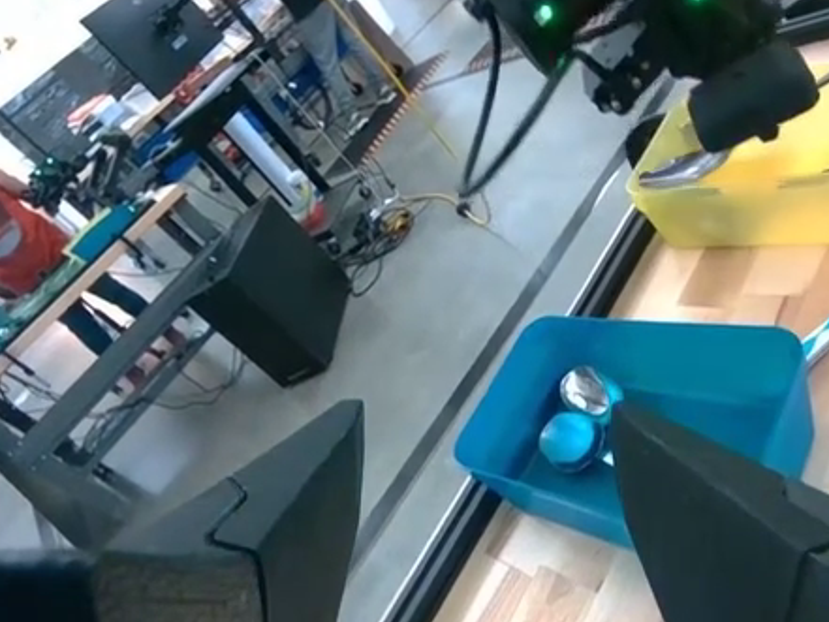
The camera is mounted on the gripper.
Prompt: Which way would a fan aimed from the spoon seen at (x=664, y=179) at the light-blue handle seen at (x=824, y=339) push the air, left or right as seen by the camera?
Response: right

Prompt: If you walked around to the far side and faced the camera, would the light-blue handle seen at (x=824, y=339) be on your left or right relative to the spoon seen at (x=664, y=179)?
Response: left

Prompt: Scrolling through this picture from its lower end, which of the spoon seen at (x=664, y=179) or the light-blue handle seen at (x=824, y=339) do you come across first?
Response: the light-blue handle

